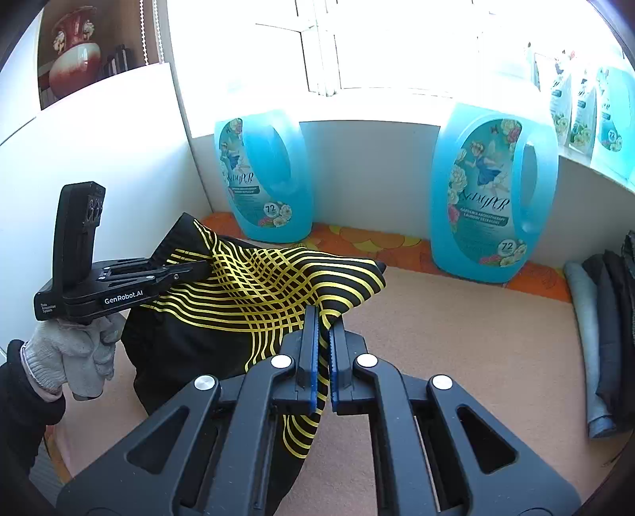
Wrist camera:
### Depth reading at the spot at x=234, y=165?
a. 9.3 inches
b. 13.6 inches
b

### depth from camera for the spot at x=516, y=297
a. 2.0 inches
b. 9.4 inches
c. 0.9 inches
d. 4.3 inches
b

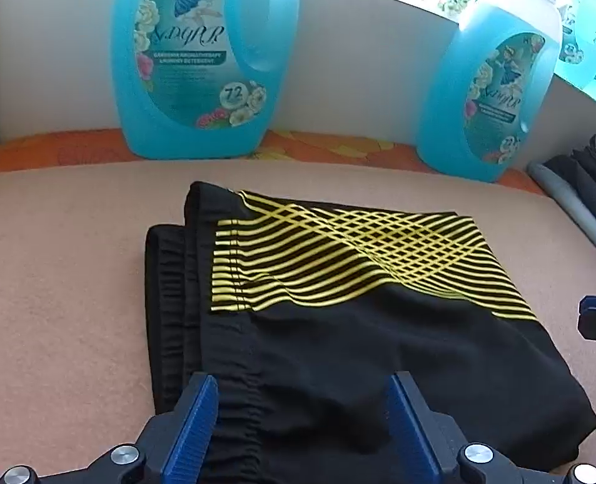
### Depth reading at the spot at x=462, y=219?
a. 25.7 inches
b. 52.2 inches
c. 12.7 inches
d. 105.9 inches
c

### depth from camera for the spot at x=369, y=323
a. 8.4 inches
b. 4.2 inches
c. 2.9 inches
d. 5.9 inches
a

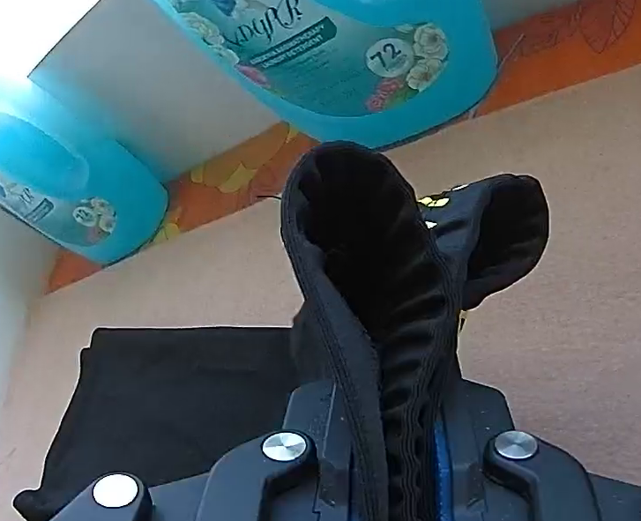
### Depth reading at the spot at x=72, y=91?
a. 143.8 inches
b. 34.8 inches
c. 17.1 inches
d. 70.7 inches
c

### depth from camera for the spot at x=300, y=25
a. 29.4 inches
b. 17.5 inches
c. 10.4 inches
c

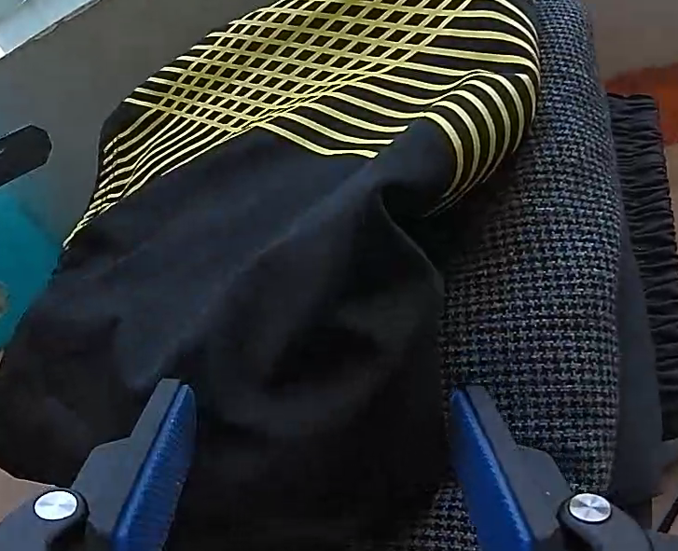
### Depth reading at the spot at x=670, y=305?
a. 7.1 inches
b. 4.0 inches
a

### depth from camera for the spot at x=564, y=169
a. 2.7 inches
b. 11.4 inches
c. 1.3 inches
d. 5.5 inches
d

